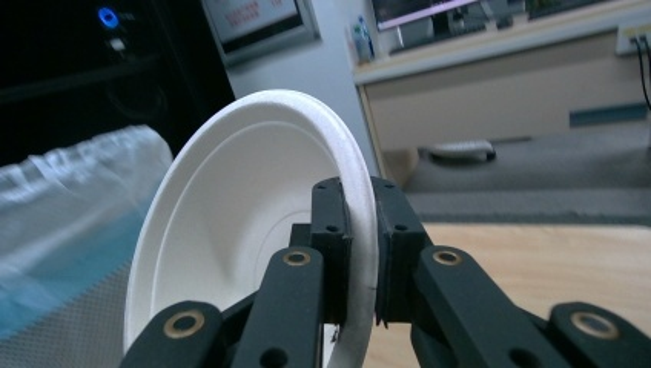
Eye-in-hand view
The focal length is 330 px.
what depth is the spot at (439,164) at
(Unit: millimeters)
About 2079 millimeters
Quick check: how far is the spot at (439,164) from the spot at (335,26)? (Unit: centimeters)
About 108 centimeters
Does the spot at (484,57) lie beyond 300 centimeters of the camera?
Nope
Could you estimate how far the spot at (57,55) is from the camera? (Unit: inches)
About 48 inches
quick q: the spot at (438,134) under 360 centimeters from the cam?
Yep
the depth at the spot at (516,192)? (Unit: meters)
About 1.58 meters
